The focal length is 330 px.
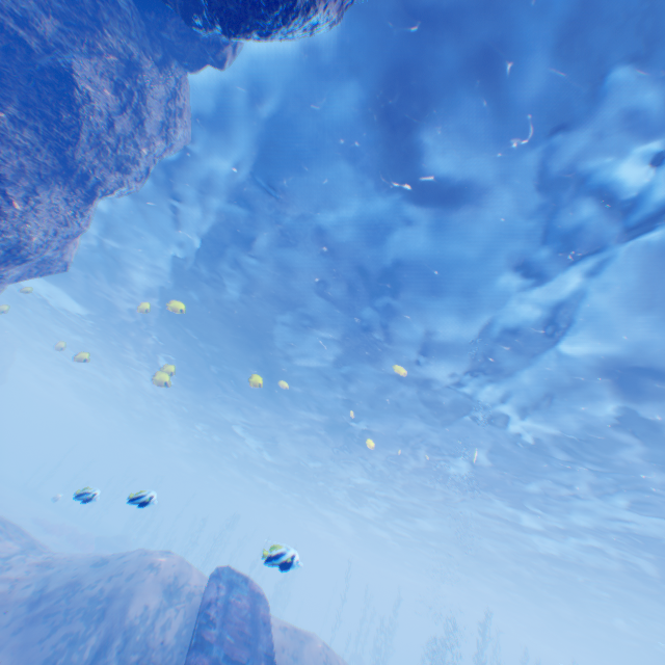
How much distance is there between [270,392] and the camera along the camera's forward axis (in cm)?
2183

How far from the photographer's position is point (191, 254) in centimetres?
1418

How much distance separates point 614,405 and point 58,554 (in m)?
19.2

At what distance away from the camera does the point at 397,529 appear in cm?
3616

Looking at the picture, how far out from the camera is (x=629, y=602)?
82.6 ft

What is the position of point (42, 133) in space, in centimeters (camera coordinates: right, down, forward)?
(-577, -395, 661)

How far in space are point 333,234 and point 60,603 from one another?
1252 centimetres

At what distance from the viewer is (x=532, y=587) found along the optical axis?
3259 centimetres

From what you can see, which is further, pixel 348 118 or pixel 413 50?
pixel 348 118

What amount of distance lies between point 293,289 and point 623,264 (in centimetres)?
1010

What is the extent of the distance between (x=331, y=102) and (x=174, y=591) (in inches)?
551

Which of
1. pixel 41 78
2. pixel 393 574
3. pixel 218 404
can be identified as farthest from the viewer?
pixel 393 574

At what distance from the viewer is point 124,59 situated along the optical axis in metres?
6.88

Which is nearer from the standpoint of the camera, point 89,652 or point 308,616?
point 89,652

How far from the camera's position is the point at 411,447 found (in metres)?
19.8

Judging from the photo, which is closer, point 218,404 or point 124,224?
point 124,224

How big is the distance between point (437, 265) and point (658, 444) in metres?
10.6

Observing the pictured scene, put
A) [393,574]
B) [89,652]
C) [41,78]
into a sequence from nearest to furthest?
[41,78] < [89,652] < [393,574]

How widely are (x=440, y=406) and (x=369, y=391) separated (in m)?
3.47

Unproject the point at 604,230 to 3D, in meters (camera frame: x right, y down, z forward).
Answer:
(6.24, -2.35, 7.63)

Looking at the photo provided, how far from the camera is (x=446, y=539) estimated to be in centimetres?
3180

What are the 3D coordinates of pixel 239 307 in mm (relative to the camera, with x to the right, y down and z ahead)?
(-4414, -1208, 15781)

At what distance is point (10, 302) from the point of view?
29188 mm
